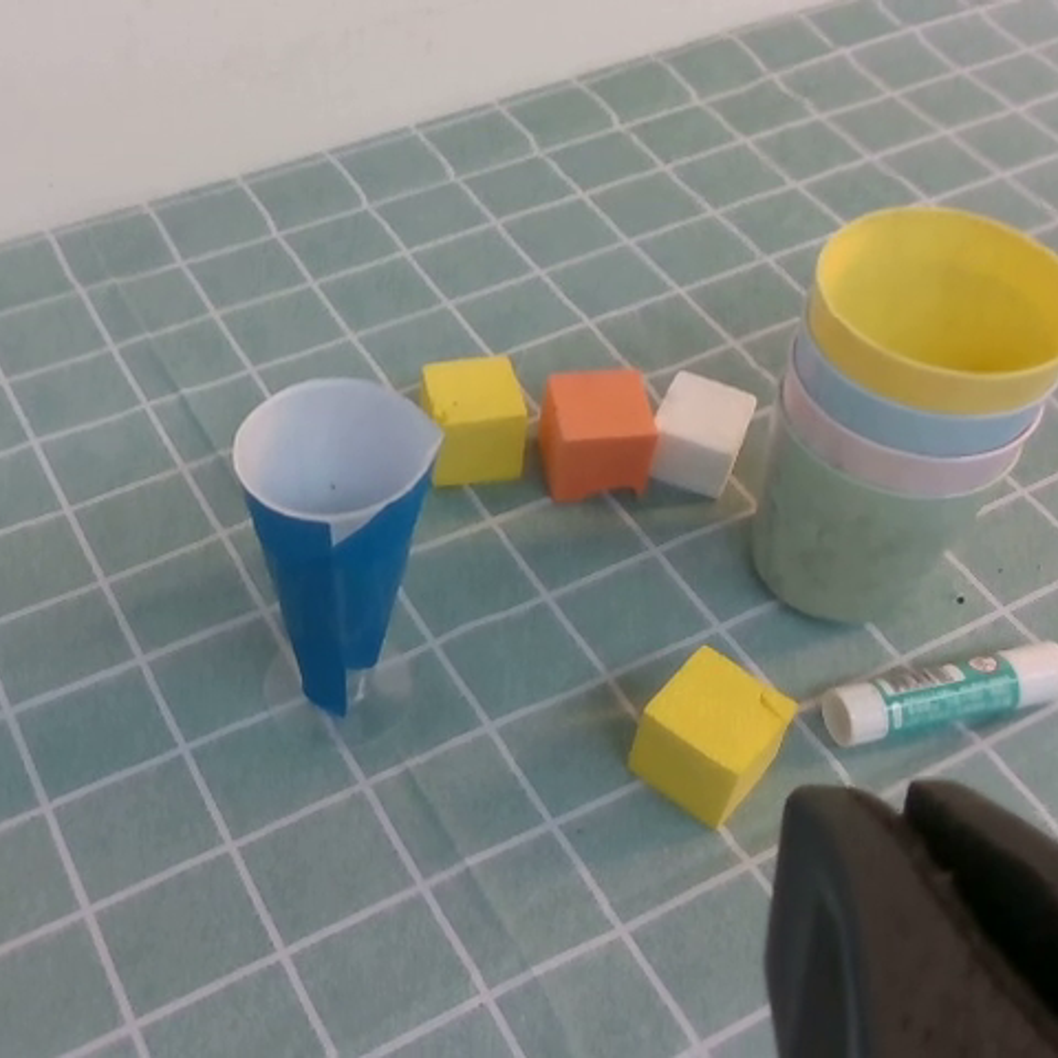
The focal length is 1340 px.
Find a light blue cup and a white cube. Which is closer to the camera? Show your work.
Light blue cup: at (895, 415), depth ≈ 39.0 cm
White cube: at (702, 433), depth ≈ 50.4 cm
Comparison: 39.0 < 50.4
Closer to the camera: light blue cup
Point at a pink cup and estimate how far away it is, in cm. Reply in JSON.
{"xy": [882, 461], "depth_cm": 40.3}
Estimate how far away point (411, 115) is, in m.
0.679
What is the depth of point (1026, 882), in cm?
9.6
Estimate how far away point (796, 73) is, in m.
0.718
